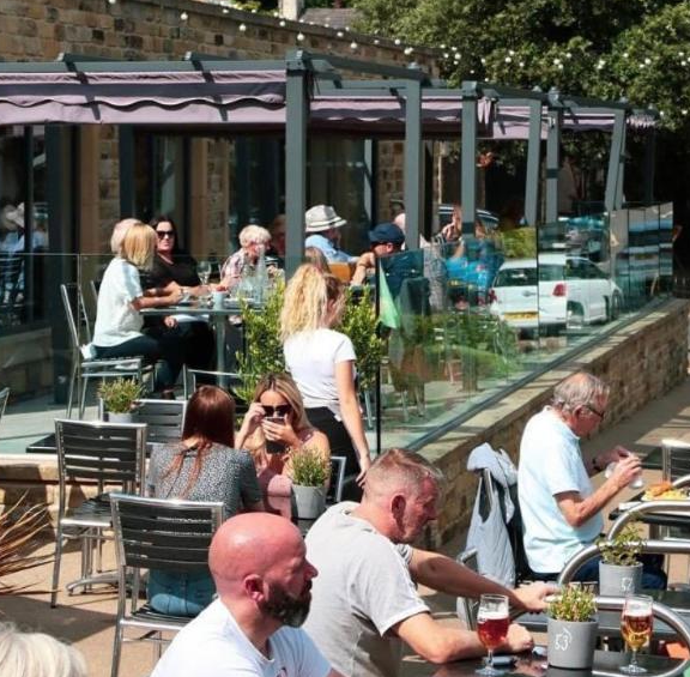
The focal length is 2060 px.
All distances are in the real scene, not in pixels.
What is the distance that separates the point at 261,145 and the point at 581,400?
19.0 metres

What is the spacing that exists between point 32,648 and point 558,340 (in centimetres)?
1373

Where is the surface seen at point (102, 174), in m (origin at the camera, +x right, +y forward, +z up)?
(-2.36, 20.37, 1.60)

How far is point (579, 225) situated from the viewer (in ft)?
62.8

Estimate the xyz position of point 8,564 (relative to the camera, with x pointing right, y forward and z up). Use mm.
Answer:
(-1191, 7334, -804)

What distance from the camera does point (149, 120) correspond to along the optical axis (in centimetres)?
1502

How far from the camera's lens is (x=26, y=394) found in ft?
42.8

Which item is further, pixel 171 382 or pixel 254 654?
pixel 171 382

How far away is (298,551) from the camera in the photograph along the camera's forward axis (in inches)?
193

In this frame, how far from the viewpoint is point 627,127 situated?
92.4 ft

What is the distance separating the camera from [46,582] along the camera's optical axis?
1133 cm

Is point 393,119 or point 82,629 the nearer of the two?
point 82,629

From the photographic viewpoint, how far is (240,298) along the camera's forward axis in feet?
42.6

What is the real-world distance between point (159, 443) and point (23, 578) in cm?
141

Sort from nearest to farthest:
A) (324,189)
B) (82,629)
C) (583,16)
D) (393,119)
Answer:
(82,629)
(393,119)
(324,189)
(583,16)

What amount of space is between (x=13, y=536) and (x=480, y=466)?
3.79m

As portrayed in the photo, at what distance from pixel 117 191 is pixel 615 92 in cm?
1591

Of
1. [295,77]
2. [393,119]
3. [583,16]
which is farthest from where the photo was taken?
[583,16]

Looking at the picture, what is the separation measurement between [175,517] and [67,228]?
11.7m

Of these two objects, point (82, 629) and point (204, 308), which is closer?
point (82, 629)

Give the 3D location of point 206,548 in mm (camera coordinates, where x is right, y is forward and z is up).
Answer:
(-545, 8110, -825)

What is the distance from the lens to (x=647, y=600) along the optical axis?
6525 millimetres

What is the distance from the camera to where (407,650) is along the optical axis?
32.6 ft
